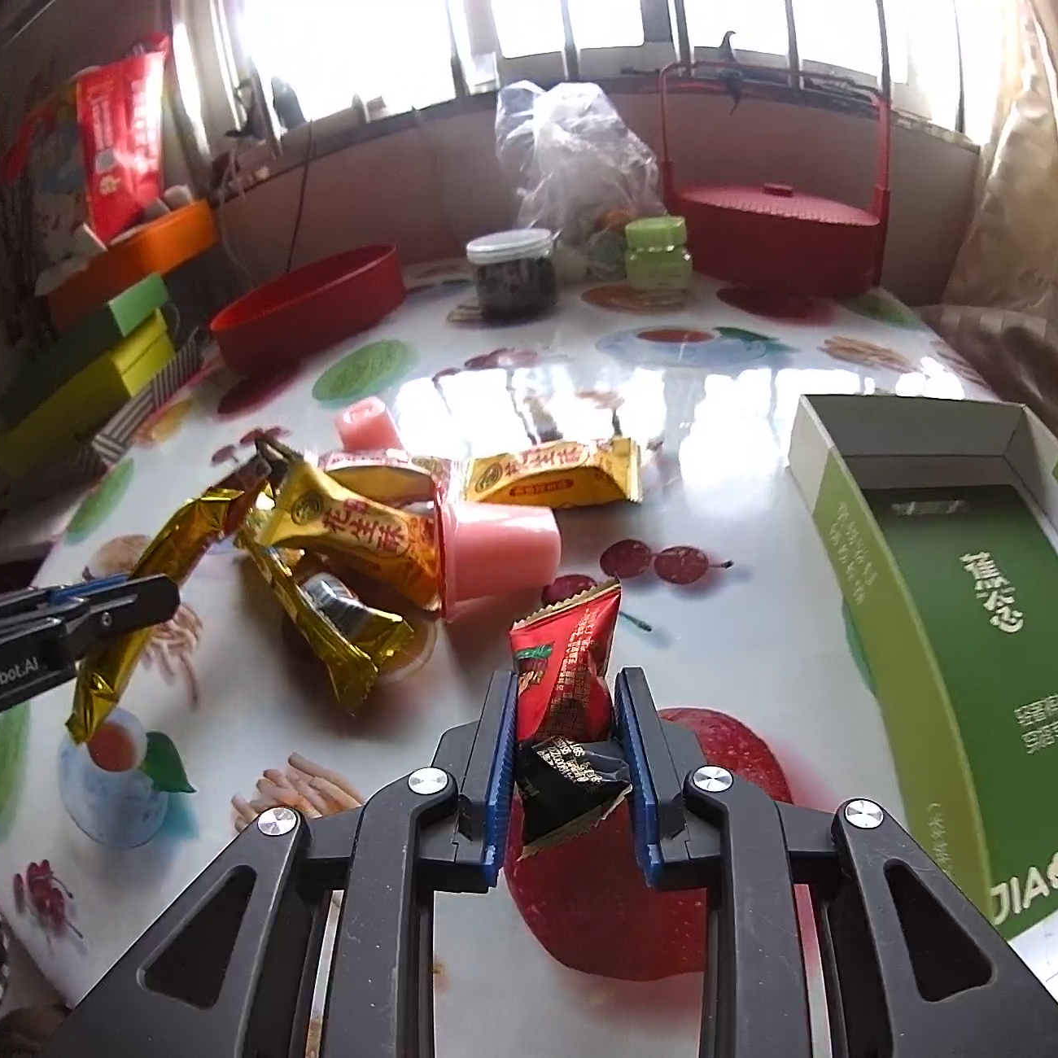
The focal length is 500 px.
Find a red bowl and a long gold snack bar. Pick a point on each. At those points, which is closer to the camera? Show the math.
Red bowl: at (340, 295), depth ≈ 37.1 cm
Long gold snack bar: at (561, 472), depth ≈ 19.3 cm
Comparison: 19.3 < 37.1
Answer: long gold snack bar
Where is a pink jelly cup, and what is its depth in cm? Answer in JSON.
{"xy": [498, 548], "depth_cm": 16.0}
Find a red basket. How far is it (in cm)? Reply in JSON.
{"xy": [778, 237], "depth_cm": 33.3}
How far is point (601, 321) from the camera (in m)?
0.34
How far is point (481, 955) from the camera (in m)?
0.10
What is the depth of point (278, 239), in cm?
53.2
